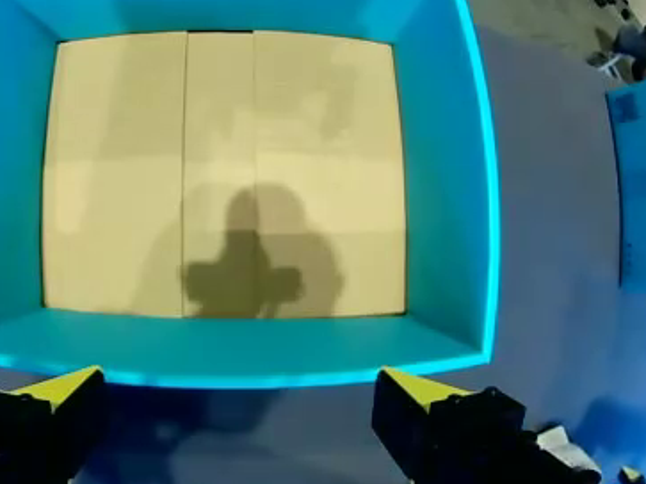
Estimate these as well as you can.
Need the farther of point column 141, row 34 and the shoebox @ column 219, row 372 from the camera.
Answer: Point column 141, row 34
Need the farther of point column 141, row 9 and point column 508, row 228 from the camera.
Answer: Point column 508, row 228
Need the farther of point column 435, row 306 and point column 378, row 239 from the camera.
Answer: Point column 378, row 239
What's the camera's distance to point column 127, row 120?
Answer: 0.303 metres
Let me know the depth of point column 444, row 225.
Answer: 0.296 metres
How much is the distance from the shoebox @ column 219, row 372 to point column 508, row 228?
Answer: 0.349 metres
